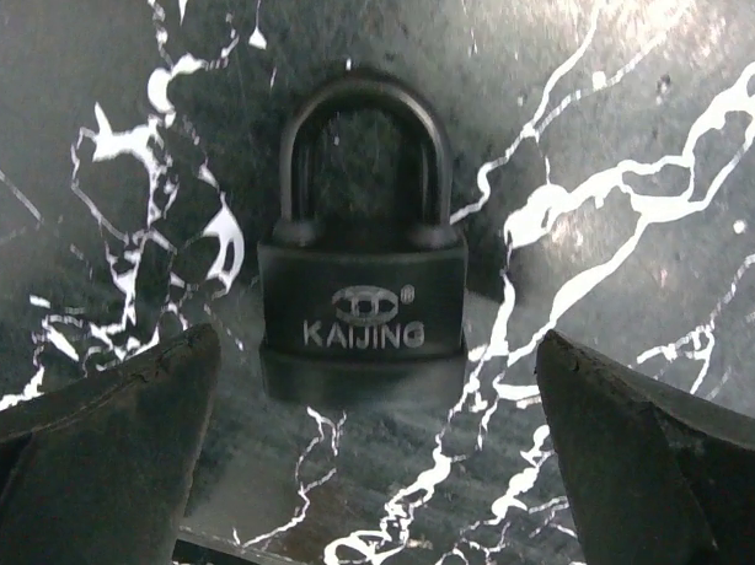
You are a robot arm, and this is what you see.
Operator: Where would the shackle be in the camera's coordinate system (x right, y up, z forward)? Give x, y, z in metres.
Robot: (-0.005, 0.043, 0.123)
Operator: Where would the black padlock be in the camera's coordinate system (x right, y up, z forward)? Give x, y, z in metres.
Robot: (-0.005, -0.002, 0.130)
